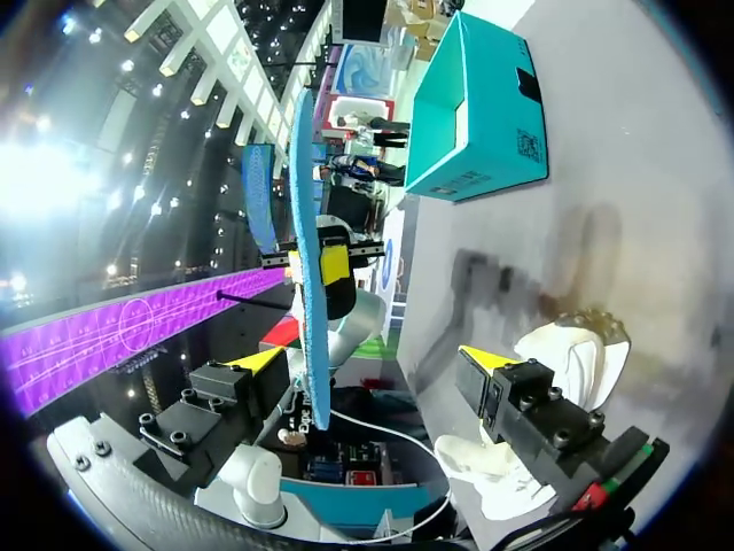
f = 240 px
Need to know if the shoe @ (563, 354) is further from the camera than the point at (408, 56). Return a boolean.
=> false
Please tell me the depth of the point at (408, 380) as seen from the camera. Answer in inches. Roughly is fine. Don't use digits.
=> thirty-two inches
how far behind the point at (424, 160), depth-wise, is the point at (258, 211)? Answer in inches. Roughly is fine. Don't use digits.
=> two hundred sixty-five inches
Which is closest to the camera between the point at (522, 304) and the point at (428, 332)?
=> the point at (522, 304)
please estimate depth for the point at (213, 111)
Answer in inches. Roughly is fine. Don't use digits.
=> one hundred ninety-six inches
